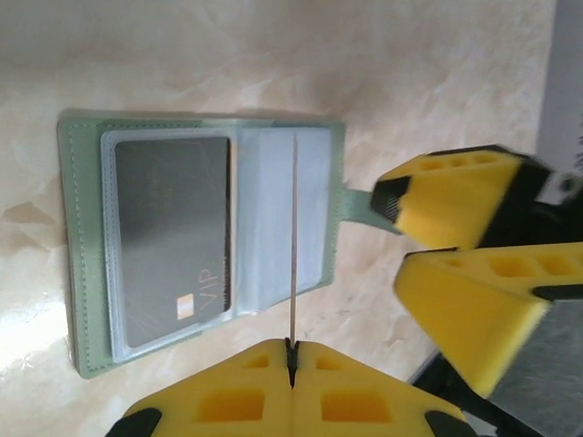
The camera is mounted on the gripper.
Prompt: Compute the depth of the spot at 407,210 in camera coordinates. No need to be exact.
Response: About 188 mm

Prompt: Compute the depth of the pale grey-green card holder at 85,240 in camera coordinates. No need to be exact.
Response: About 158 mm

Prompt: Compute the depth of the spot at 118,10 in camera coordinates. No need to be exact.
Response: About 152 mm

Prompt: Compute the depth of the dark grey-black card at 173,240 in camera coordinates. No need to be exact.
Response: About 183 mm

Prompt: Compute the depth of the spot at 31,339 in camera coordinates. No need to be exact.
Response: About 157 mm

